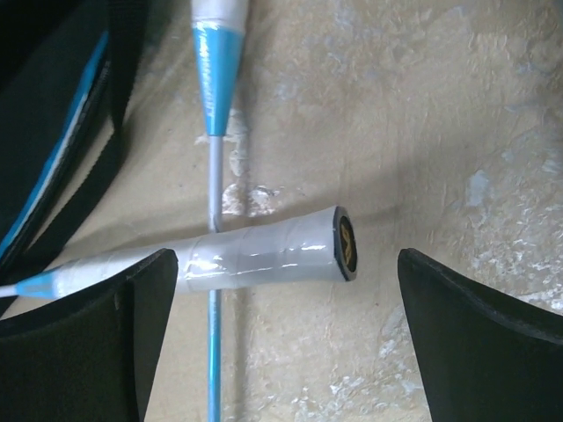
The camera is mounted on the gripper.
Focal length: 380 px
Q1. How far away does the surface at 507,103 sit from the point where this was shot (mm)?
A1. Approx. 156 millimeters

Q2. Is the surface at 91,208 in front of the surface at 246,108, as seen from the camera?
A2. No

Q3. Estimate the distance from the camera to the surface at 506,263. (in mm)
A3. Approx. 163 millimeters

